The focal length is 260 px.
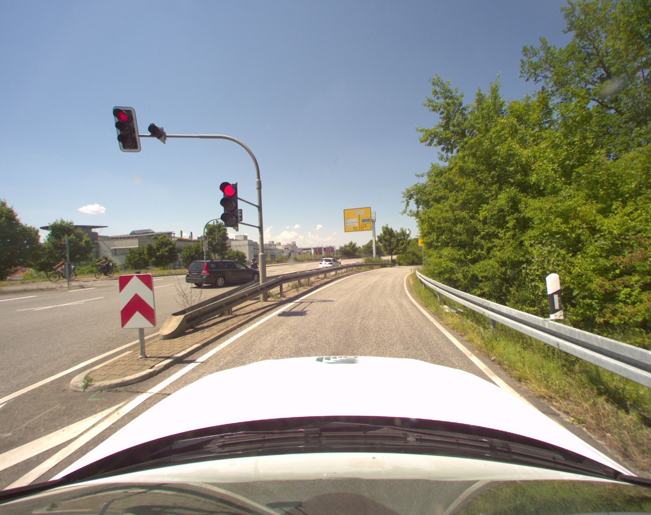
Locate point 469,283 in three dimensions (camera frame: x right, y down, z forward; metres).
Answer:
(4.99, 0.90, 8.86)

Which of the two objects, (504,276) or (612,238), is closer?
(612,238)

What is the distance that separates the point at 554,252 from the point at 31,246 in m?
40.6

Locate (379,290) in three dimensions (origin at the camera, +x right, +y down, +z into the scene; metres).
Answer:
(2.64, 1.57, 12.46)

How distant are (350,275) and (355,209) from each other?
19521 mm

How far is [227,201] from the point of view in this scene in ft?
22.6

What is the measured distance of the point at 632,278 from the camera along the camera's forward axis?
4.10 meters

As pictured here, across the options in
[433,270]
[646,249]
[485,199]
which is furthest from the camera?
[433,270]

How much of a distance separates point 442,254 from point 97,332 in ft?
33.0

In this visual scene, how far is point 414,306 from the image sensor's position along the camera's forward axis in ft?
27.8

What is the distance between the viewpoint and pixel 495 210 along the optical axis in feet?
24.2

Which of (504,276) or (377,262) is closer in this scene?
(504,276)

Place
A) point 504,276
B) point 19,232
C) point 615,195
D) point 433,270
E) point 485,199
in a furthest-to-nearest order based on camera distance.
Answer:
point 19,232, point 433,270, point 485,199, point 504,276, point 615,195

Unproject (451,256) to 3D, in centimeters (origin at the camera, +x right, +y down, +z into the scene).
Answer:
(443, -4, 899)

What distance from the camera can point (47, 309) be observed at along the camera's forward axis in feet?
28.0

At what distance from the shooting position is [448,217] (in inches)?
364

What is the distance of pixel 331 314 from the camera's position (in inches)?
283

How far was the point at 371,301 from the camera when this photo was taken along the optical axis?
9360 millimetres

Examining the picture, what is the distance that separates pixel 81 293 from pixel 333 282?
12797mm

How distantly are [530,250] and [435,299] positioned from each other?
349cm

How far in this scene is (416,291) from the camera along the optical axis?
998cm

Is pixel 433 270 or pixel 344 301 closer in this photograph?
pixel 344 301

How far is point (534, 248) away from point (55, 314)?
41.5ft
